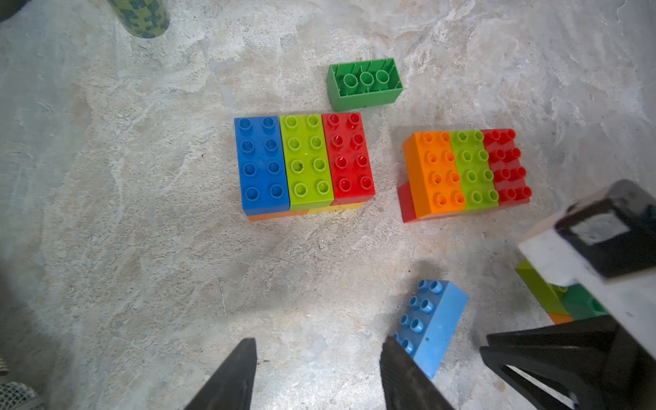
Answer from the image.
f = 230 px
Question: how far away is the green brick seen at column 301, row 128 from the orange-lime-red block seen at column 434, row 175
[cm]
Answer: Roughly 10.5 cm in a straight line.

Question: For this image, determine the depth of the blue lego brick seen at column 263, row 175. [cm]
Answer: The blue lego brick seen at column 263, row 175 sits about 15.6 cm away.

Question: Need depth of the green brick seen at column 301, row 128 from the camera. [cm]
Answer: 16.7 cm, roughly.

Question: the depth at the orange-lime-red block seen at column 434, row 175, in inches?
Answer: It's 6.9 in away.

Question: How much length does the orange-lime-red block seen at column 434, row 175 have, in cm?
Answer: 6.2 cm or so.

